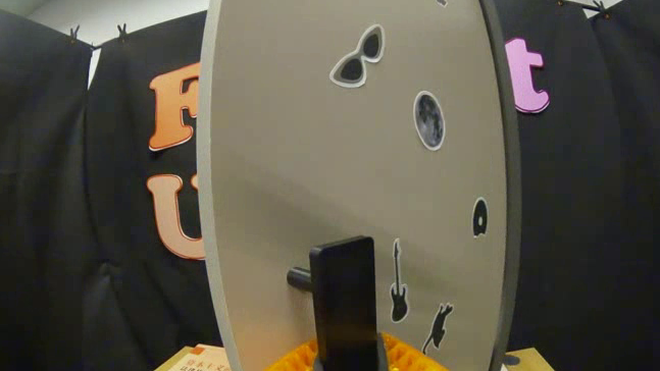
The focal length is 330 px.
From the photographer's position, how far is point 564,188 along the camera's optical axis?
74.9 cm

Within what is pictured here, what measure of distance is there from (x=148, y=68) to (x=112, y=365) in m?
1.219

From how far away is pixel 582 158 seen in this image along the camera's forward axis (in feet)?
2.430

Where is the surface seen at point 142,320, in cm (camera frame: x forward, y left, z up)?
(94.0, 66.3, -52.5)

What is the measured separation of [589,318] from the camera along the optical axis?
2.314ft

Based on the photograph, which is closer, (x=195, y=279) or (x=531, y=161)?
(x=531, y=161)

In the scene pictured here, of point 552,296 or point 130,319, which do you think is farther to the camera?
point 130,319

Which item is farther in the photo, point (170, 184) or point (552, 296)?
point (170, 184)

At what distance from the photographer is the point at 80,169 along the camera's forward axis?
0.970 m

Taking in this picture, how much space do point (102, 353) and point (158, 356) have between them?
0.224 m

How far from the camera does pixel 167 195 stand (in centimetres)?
94.2

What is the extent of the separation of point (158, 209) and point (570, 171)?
48.02 inches

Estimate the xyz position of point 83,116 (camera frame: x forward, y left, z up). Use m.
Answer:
(1.011, 0.962, 0.316)

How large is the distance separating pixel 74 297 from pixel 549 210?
1517mm

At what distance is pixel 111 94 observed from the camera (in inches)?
39.85

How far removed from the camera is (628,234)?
68.4 cm

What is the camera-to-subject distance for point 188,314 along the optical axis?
3.058ft

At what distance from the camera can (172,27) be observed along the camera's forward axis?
3.229ft

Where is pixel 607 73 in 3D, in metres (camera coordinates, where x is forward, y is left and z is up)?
(0.717, -0.855, 0.420)

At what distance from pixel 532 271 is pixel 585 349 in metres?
0.420

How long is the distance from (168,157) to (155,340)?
72.7 centimetres
